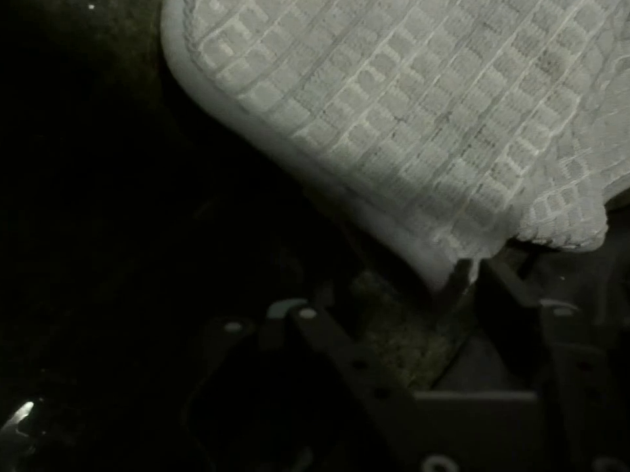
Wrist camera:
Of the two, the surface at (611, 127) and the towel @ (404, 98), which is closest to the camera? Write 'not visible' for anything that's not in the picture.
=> The towel @ (404, 98) is nearer.
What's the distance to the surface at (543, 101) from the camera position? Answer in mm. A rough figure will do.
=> Approximately 203 mm.
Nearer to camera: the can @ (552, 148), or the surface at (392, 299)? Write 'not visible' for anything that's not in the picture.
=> not visible
